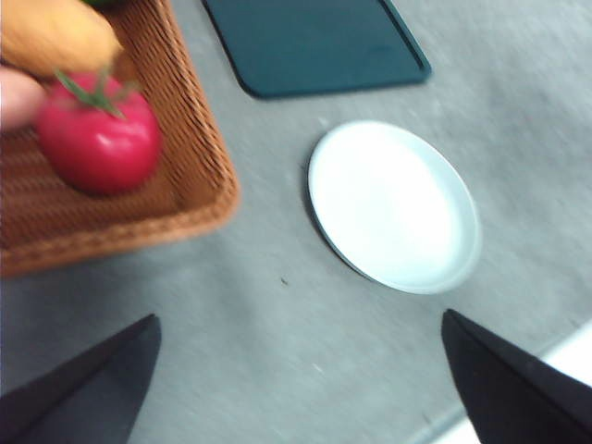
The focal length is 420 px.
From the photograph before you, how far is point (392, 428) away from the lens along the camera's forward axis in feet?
1.091

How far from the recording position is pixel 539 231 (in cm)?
49.7

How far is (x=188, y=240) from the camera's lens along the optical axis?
13.49 inches

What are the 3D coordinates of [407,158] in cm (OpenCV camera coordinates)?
(11.6, -7.1, 46.6)

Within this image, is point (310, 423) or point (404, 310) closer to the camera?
point (310, 423)

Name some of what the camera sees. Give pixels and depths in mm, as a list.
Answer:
- plate (393, 206): 430 mm
- basket (199, 198): 319 mm

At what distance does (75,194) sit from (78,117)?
0.072 metres

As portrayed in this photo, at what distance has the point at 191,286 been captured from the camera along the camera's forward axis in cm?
32.7

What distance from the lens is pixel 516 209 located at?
1.642ft

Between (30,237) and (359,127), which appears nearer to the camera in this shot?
(30,237)

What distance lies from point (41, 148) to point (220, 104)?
17.3cm

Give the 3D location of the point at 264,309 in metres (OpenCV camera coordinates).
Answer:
(-0.031, 0.070, 0.339)

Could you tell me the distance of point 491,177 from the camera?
511mm

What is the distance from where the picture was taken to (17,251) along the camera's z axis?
23.7 cm

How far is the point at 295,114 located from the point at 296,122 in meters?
0.011

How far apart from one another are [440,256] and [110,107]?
0.320 meters

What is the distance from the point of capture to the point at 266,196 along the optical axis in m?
0.388

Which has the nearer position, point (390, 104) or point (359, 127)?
point (359, 127)
